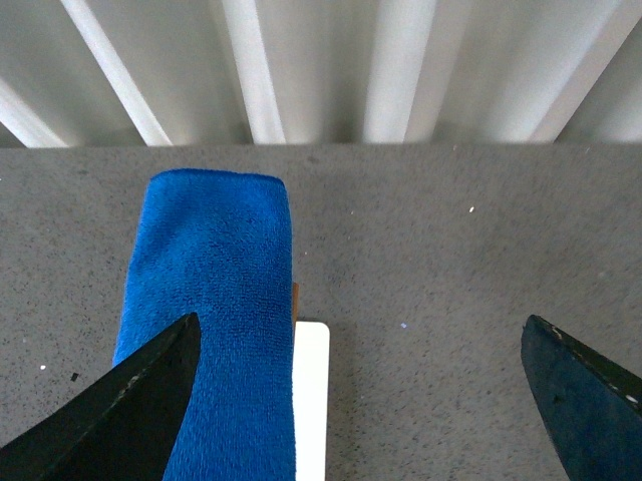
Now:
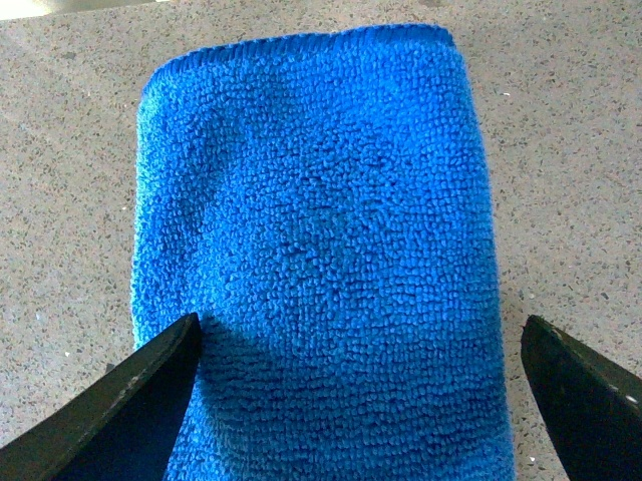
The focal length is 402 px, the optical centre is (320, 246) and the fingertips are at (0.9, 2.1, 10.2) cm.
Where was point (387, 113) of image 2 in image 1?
[255, 203]
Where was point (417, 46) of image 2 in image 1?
[268, 182]
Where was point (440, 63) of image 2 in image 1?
[276, 189]
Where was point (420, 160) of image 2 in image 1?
[265, 221]
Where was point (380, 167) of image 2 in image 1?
[250, 222]
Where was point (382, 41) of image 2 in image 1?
[256, 179]
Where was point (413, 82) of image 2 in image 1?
[265, 194]
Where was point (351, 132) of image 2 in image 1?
[241, 208]
